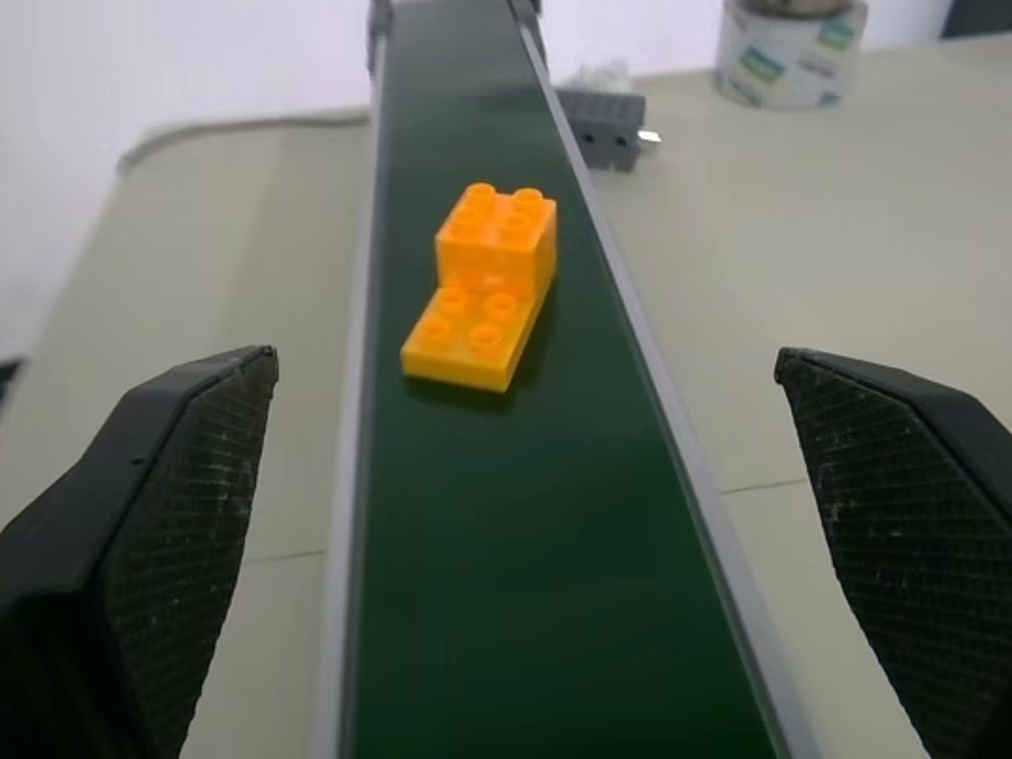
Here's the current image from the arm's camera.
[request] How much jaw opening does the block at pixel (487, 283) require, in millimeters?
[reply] roughly 31 millimeters
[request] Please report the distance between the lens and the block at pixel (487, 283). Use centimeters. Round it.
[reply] roughly 21 centimeters
